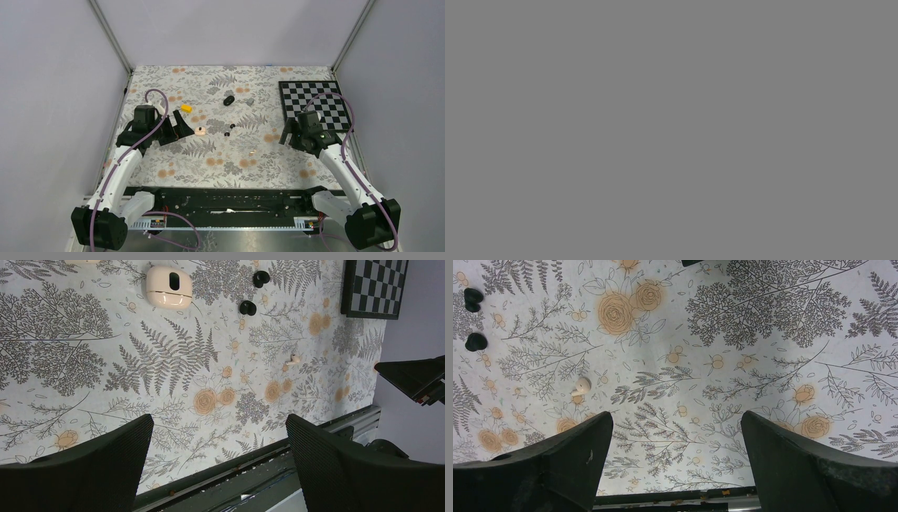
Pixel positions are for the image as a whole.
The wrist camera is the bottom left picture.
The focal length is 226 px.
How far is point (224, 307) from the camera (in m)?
0.32
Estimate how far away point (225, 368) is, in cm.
34.6
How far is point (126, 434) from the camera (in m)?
0.11
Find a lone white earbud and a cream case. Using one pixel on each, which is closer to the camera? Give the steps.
Lone white earbud: at (294, 358), depth ~ 42.7 cm
Cream case: at (168, 286), depth ~ 24.7 cm
Compare the depths: 24.7 < 42.7
Answer: cream case
